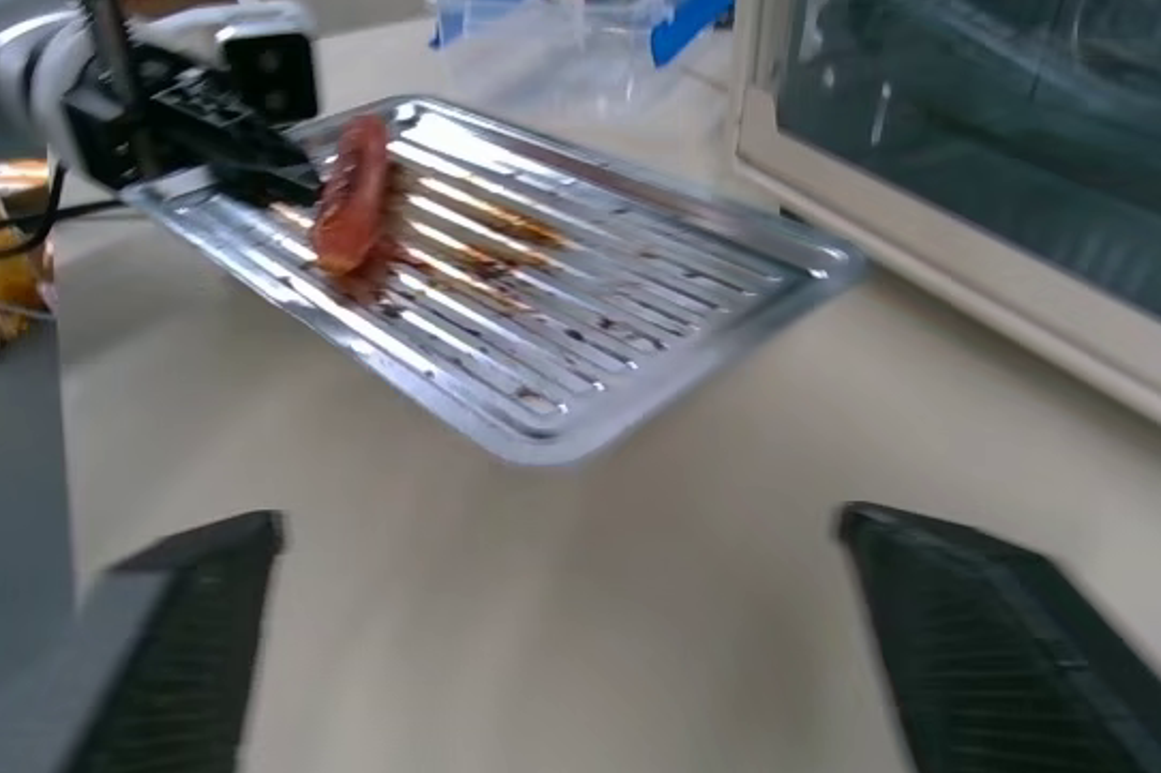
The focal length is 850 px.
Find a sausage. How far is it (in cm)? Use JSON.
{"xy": [348, 230], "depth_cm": 26.4}
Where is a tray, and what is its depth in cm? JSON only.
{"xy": [555, 294], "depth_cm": 24.3}
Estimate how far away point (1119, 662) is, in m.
0.064
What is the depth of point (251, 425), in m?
0.313
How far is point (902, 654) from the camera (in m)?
0.089
